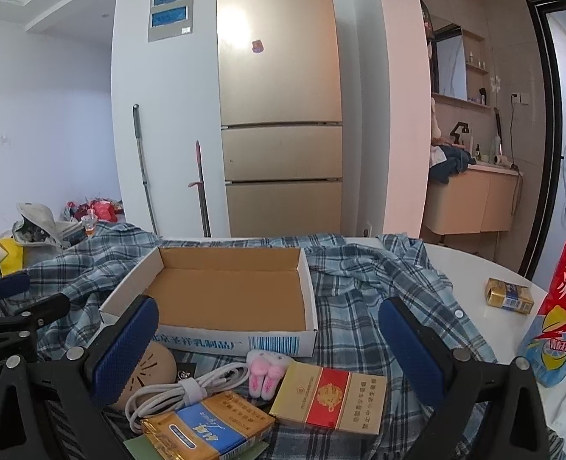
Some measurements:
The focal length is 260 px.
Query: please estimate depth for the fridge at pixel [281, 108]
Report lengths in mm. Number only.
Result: 1004
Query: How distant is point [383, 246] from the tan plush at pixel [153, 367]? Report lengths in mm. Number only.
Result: 441
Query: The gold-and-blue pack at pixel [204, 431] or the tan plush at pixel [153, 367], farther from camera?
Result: tan plush
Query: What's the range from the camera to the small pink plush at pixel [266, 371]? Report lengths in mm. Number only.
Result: 208
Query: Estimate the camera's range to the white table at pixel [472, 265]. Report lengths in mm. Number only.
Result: 395
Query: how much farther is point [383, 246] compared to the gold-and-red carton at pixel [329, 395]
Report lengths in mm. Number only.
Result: 307
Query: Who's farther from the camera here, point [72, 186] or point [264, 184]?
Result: point [72, 186]
